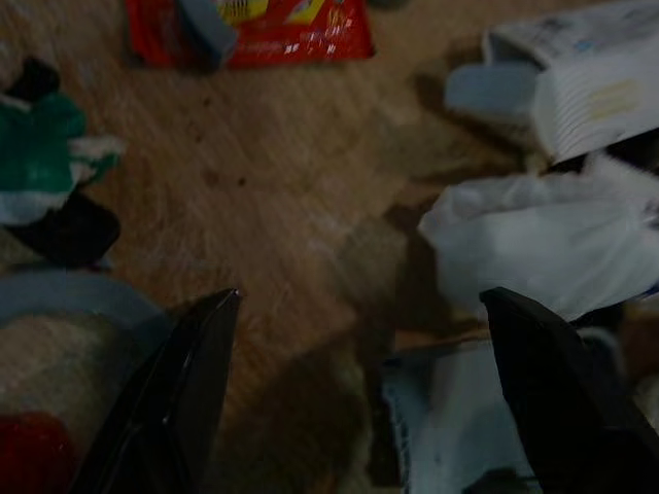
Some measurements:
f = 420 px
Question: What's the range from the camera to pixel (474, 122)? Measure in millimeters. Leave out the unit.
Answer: 151

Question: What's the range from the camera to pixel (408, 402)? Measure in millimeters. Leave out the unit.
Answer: 103

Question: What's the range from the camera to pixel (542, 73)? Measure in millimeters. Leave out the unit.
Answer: 126

